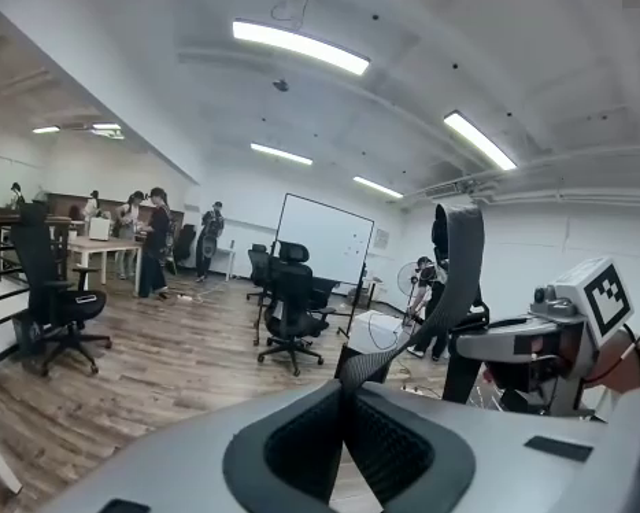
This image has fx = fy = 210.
<question>Give me the range from the camera to point [265, 146]. Report lengths in meters. A rough figure will do. Reply in plain English.</question>
<answer>Its depth is about 3.9 m.</answer>
<question>Say whether point [254, 209] sits closer to the lens than point [261, 376] does. Yes or no?</question>
<answer>no</answer>
<question>Tell me whether point [470, 184] is closer to the camera than point [193, 346]. Yes or no?</question>
<answer>no</answer>
<question>Which one is more in the foreground, point [347, 199] or point [498, 198]? Reply in plain English.</question>
<answer>Pretty sure it's point [498, 198].</answer>
<question>Estimate the distance that separates point [347, 199] and point [470, 184]. Report lengths in meters. A rough figure will do. Reply in plain English.</question>
<answer>3.0 m or so.</answer>
<question>Checking: how far is point [254, 209] from point [265, 146] in meters? A rough figure will do. Reply in plain English.</question>
<answer>Around 1.7 m.</answer>
<question>Say how far point [498, 198] is from point [193, 346]. Report lengths in meters. A rough figure will do. Reply in plain English.</question>
<answer>Best guess: 5.3 m.</answer>
